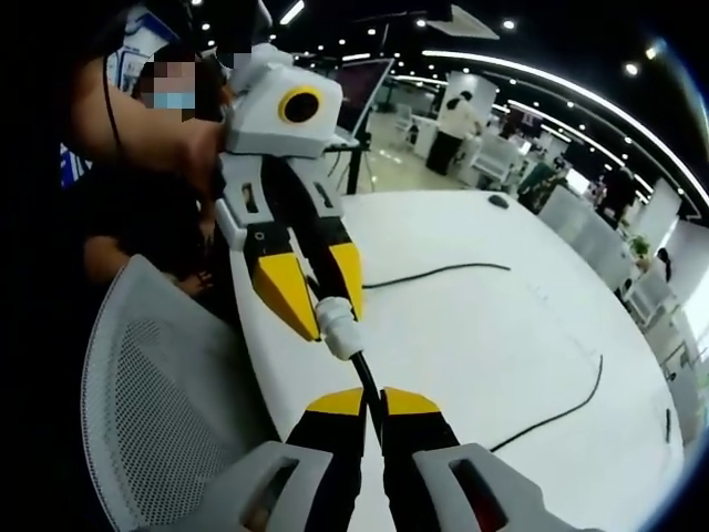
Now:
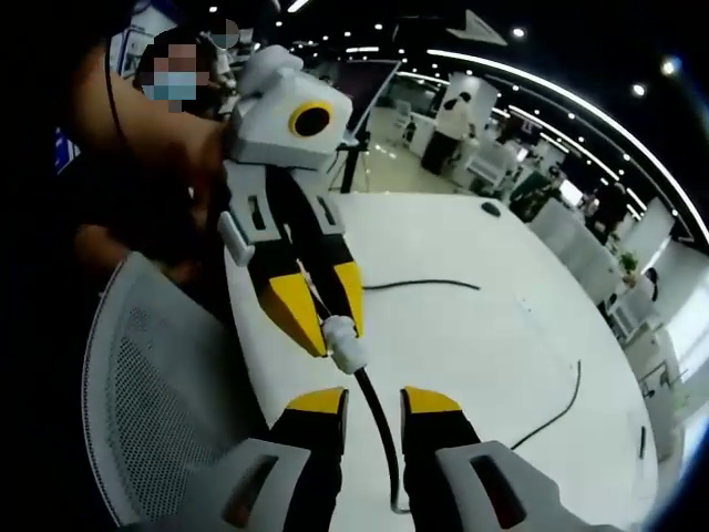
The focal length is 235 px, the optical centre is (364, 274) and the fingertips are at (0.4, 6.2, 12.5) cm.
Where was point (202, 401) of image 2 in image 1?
[211, 408]
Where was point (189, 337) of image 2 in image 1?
[196, 340]
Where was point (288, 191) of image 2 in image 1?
[285, 178]
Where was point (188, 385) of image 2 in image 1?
[197, 390]
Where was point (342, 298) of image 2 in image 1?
[339, 280]
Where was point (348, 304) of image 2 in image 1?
[344, 285]
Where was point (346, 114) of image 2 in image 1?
[336, 100]
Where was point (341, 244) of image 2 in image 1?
[338, 225]
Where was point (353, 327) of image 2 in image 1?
[351, 310]
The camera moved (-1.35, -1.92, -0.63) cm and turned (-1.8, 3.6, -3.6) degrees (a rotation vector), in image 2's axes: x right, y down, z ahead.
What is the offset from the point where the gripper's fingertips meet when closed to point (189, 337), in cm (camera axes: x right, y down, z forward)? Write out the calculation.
Same point in image 1: (196, 340)
Lens distortion: large, but it mostly cancels out here
Without the rotation = (196, 340) rotated by (1.8, -3.6, 3.6) degrees = (170, 324)
Parallax in x = 170 - 189 = -19 px
Pixels from centre = 170 - 364 = -194 px
Depth = (focal length * move right - pixels from centre * move ahead) / parallax = (235 * (-1.35) - (-194) * (-0.63)) / (-19) = (-317.25 - 122.22) / (-19) = -439.47 / (-19) = 23.1 cm
Right of the camera: about -22.3 cm
Down from the camera: about 8.0 cm
Offset = (right, down, depth) - fingertips = (-22.3, 8.0, 23.1) - (0.4, 6.2, 12.5) = (-22.7, 1.8, 10.6) cm
Between the fingers? no
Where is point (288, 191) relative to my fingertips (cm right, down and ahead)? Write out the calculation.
Same point in image 1: (285, 178)
Lens distortion: too large to triangulate
Depth: about 15.7 cm
Right of the camera: about -5.5 cm
Down from the camera: about -6.1 cm
Offset = (right, down, depth) - fingertips = (-5.5, -6.1, 15.7) - (0.4, 6.2, 12.5) = (-5.9, -12.3, 3.2) cm
Between the fingers? no
